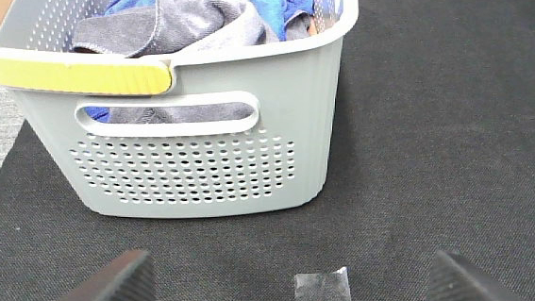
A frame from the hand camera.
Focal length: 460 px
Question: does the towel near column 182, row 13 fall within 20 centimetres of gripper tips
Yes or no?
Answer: No.

